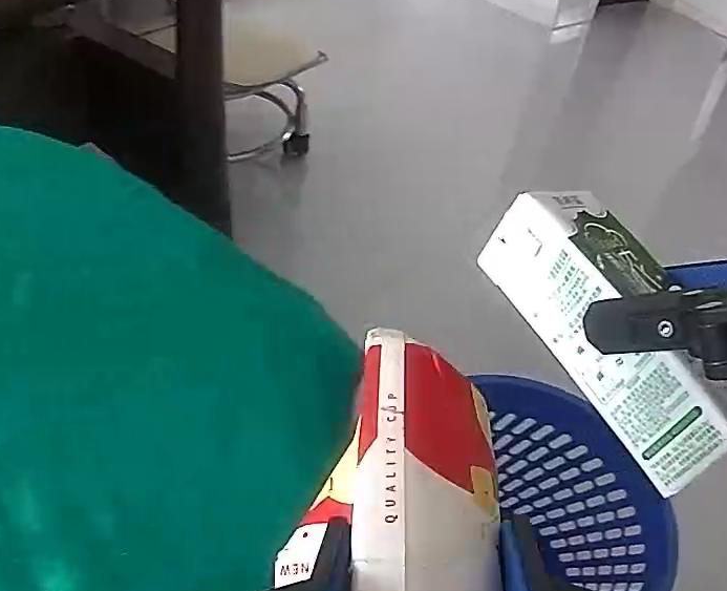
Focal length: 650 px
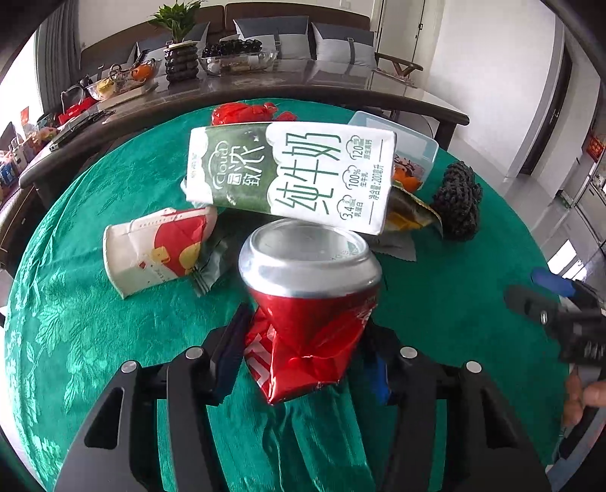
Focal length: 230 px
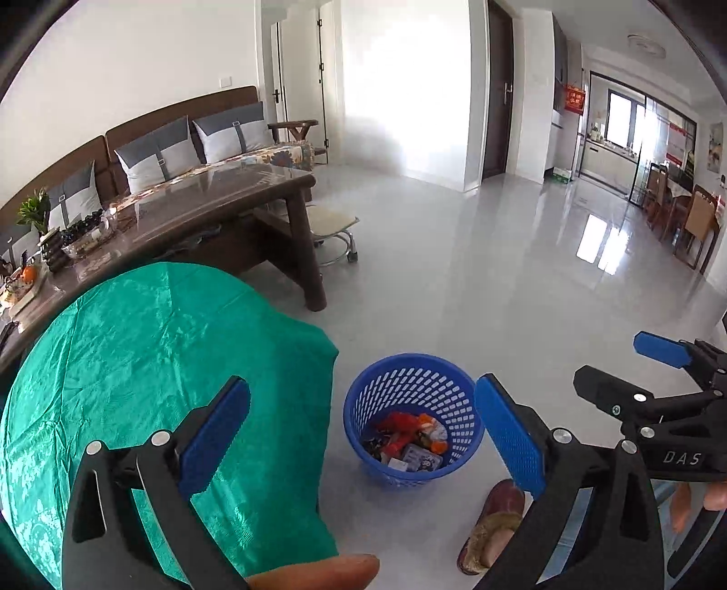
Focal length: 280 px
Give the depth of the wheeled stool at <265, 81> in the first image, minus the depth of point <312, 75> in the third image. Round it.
-1.32 m
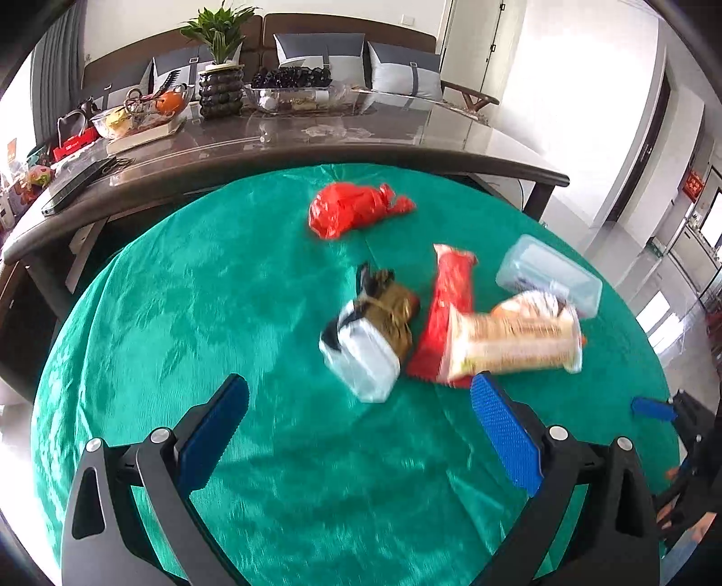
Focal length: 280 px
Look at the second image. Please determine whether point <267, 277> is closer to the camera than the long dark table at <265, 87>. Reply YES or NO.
YES
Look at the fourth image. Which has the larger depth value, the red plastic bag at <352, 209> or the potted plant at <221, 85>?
The potted plant
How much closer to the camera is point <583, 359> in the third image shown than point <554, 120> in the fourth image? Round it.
0.79 m
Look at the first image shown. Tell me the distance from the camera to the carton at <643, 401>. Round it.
0.20 m
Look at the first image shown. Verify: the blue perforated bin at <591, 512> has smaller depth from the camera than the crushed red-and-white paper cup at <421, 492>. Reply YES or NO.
NO
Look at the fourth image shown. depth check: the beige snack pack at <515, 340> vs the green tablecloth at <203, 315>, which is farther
The green tablecloth
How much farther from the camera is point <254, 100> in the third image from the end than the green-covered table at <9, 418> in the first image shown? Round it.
0.15 m
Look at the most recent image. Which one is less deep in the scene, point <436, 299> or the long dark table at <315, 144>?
Point <436, 299>
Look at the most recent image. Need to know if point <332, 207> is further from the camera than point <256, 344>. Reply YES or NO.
YES
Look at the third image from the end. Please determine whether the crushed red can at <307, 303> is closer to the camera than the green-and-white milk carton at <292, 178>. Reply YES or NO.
YES
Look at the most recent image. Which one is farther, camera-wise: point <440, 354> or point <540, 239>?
Point <540, 239>
